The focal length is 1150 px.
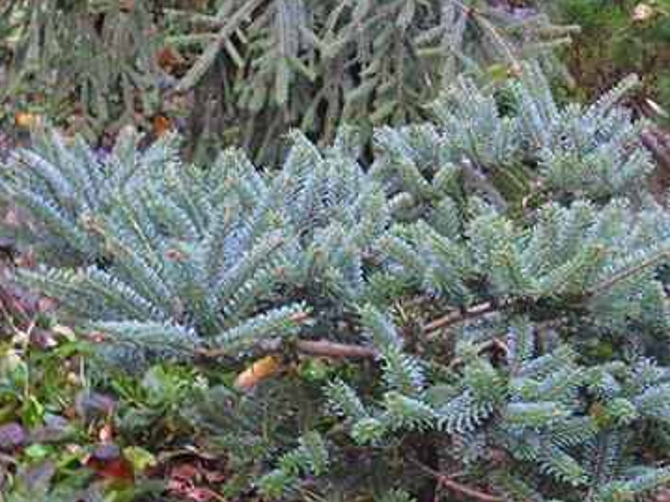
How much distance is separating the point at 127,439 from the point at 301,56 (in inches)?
62.0

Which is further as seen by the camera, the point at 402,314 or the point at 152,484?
the point at 152,484

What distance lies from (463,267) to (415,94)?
5.48ft

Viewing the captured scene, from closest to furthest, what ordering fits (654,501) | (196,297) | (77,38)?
(196,297)
(654,501)
(77,38)

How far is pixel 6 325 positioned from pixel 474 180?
1.64 meters

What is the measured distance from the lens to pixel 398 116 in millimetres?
3768

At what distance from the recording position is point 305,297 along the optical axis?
2.30 m

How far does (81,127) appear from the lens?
4367mm

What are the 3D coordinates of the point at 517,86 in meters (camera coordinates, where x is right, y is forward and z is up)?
(0.44, 2.75, 0.40)

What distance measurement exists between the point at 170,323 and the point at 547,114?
114 centimetres

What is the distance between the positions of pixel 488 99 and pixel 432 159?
0.20 meters

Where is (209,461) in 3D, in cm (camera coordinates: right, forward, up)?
(-32, 299, -54)

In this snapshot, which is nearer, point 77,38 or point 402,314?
point 402,314

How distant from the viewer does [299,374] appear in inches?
95.5

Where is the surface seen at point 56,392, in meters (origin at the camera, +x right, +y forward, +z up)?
(-0.76, 3.19, -0.38)

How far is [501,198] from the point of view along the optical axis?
266cm

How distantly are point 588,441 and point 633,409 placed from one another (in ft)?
0.70

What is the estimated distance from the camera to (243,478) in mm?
2562

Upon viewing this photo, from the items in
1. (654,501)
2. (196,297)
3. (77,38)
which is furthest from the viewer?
(77,38)

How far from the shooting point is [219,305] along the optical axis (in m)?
2.16

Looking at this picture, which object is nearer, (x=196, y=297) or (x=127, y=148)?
(x=196, y=297)

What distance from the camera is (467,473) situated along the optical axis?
2388mm

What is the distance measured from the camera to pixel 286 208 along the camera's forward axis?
2.48m
